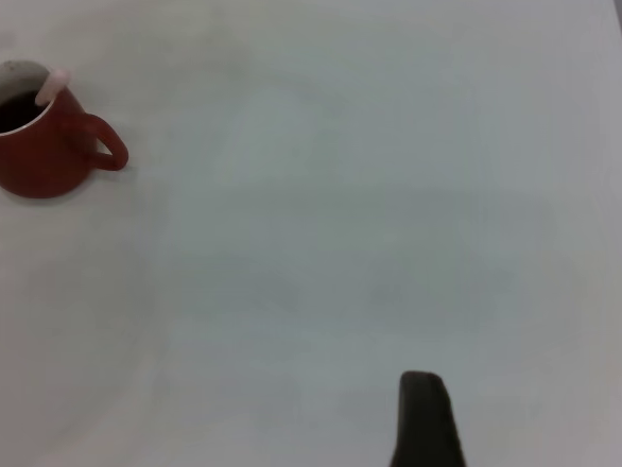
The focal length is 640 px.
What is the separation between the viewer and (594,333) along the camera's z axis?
51.8cm

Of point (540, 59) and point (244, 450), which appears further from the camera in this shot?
point (540, 59)

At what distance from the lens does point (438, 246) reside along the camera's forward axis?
55.7 centimetres

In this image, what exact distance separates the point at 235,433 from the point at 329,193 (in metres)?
0.225

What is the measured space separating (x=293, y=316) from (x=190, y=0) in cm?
39.0

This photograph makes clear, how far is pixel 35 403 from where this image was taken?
491 millimetres

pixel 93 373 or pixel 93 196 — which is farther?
pixel 93 196

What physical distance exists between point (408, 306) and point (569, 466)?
0.164 metres

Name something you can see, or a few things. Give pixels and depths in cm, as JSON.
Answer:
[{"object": "cup", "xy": [36, 154], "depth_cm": 52.8}]

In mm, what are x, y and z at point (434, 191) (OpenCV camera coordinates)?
(112, -38, 585)

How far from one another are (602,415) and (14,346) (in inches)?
17.91

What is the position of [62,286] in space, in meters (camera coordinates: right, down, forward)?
(-0.207, 0.044, 0.540)

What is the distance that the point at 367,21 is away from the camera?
69.4 cm

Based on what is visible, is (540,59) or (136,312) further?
(540,59)

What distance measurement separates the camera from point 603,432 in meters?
0.479

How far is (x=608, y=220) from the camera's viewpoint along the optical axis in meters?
0.570

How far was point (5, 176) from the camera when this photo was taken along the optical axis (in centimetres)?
55.1

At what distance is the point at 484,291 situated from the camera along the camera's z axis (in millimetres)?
536
